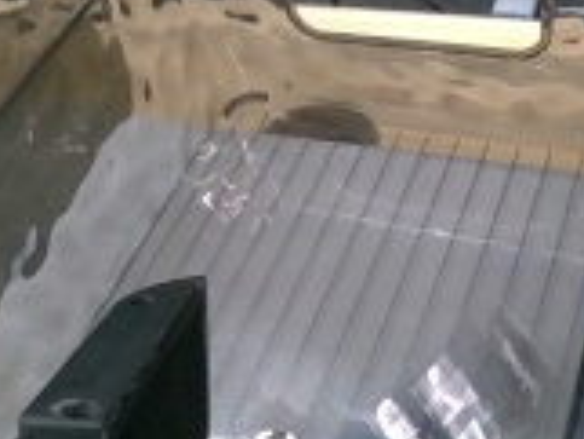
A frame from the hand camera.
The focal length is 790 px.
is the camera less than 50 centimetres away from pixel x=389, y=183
Yes.
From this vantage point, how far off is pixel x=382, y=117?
~27.2 centimetres.
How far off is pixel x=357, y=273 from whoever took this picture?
~23.7 centimetres.
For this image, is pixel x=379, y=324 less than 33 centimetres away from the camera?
Yes.
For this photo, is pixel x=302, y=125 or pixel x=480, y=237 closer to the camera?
Pixel x=480, y=237.
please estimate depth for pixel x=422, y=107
~26.3 centimetres.
